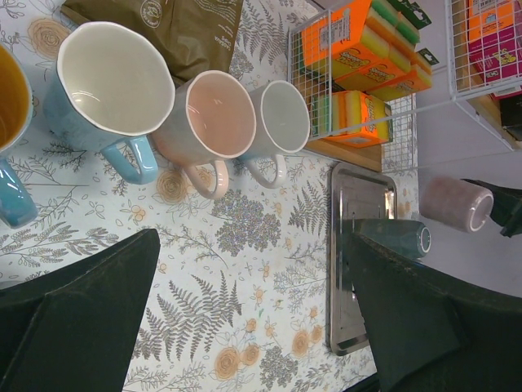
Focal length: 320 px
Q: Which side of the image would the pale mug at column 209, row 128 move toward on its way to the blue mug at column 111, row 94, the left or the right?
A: left
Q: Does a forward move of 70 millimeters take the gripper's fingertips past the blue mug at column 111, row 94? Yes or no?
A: no
